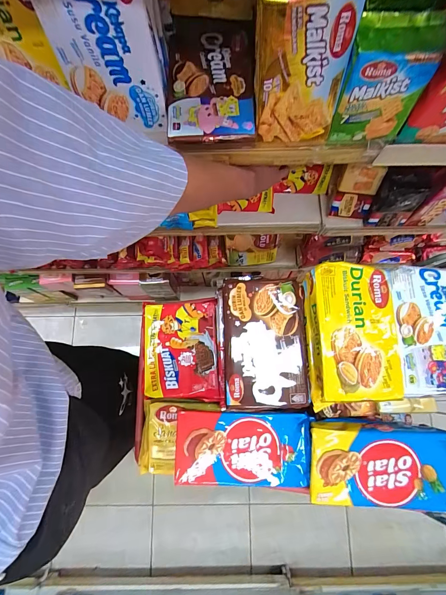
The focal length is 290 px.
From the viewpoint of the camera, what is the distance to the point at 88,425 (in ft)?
1.361

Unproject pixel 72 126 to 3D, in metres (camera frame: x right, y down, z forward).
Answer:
(-0.093, -0.106, 0.184)

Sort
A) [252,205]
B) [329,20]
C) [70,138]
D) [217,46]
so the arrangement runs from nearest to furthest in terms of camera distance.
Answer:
[70,138] → [329,20] → [217,46] → [252,205]

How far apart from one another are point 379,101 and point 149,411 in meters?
0.580

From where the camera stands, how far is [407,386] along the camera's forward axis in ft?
1.348

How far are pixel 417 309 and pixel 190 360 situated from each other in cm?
37.1

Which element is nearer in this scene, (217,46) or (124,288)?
(217,46)

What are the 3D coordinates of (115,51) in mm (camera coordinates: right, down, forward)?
(-129, -296, 360)

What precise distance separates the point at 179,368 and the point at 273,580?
110.5 centimetres

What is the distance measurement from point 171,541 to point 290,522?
508mm

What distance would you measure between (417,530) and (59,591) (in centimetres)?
144.1

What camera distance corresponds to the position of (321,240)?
0.841 meters

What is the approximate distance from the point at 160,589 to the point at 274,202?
1.420 metres

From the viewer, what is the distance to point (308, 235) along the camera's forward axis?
85.0cm

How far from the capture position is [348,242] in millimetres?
848

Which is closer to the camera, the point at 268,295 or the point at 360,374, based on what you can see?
the point at 360,374

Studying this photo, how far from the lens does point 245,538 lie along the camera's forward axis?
118.9 centimetres

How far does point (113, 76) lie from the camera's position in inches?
15.11

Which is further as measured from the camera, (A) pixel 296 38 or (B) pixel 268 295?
(B) pixel 268 295

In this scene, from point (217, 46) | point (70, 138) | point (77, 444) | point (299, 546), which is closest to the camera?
point (70, 138)

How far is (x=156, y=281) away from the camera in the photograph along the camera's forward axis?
41.97 inches

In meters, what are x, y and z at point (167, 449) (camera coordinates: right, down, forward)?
(-0.097, 0.270, 0.509)

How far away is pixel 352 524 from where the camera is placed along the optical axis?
124.1 cm
